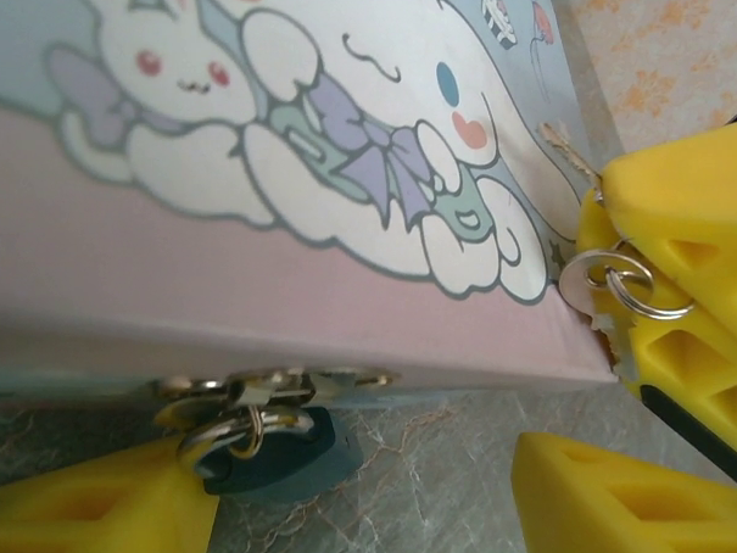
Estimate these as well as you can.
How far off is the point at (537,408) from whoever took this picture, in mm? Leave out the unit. 218
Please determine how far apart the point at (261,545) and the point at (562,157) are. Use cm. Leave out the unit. 11.1
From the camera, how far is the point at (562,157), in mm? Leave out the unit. 106
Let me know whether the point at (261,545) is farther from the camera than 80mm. yes
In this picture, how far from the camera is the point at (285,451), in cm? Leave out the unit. 8.0
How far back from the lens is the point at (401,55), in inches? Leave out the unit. 2.7
